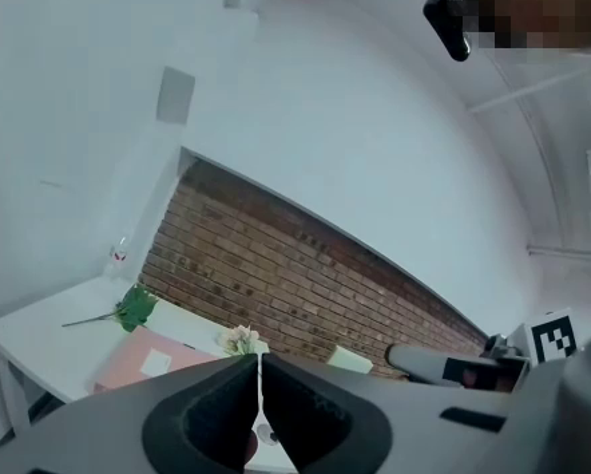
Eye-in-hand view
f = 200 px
Q1. Estimate the camera's range to the point at (338, 106). Roughly is fine.
A1. Measured from the camera, the point at (338, 106) is 1.03 meters away.

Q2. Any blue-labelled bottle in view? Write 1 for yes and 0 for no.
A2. 0

Q3. Estimate depth: the point at (90, 176). Roughly is fine.
A3. The estimated depth of the point at (90, 176) from the camera is 0.46 meters.

Q4. For the folder and the point at (137, 316), which is farther from the camera? Don't guess: give "None" if it isn't shown.
A4. Ranking the folder and the point at (137, 316) by depth, the farther comes out as the point at (137, 316).

